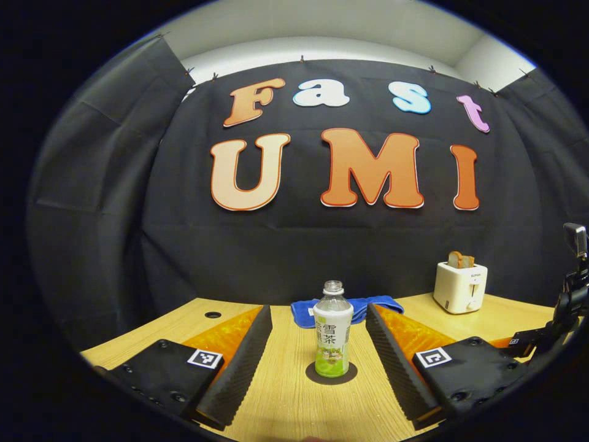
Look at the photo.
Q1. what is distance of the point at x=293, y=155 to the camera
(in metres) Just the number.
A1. 0.631

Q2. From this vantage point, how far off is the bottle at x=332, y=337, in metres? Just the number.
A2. 0.227

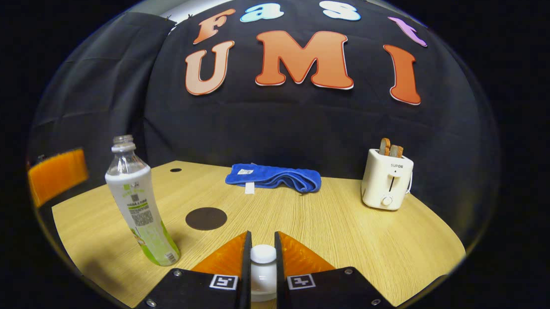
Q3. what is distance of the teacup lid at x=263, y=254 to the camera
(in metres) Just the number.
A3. 0.103

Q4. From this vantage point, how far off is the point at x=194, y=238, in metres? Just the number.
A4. 0.231

